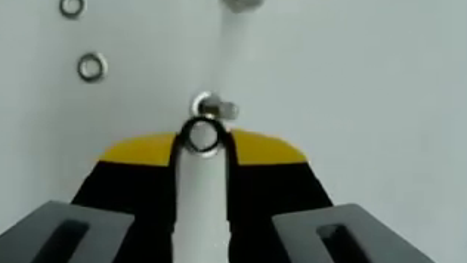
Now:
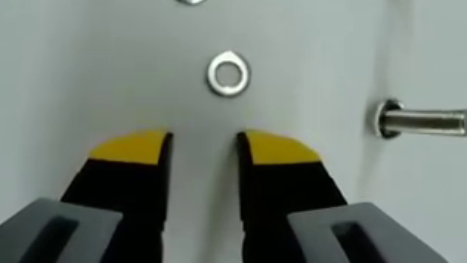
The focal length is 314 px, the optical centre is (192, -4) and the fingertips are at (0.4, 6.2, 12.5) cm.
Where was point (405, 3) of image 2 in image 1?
[243, 26]
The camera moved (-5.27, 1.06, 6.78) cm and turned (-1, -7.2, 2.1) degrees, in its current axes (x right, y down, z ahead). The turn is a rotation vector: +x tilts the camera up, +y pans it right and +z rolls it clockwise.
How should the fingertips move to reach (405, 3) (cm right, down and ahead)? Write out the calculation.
Match in image 1: (243, 26)
Lens distortion: too large to triangulate
Depth: about 14.1 cm
Right of the camera: about 11.5 cm
Down from the camera: about 0.4 cm
From the fingertips = (right, down, depth) - fingertips = (11.5, 0.4, 14.1) - (0.4, 6.2, 12.5) = (11.1, -5.8, 1.6) cm
Between the fingers? no
